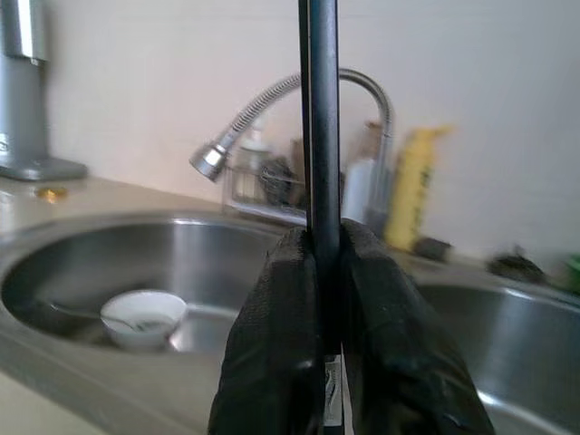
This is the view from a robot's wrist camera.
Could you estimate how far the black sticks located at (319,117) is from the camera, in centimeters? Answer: 8.1
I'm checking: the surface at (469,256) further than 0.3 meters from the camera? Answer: Yes.
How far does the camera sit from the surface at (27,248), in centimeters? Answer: 45.3
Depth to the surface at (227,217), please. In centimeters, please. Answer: 64.7
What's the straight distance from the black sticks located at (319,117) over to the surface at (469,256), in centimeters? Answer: 56.8
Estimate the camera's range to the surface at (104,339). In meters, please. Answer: 0.525
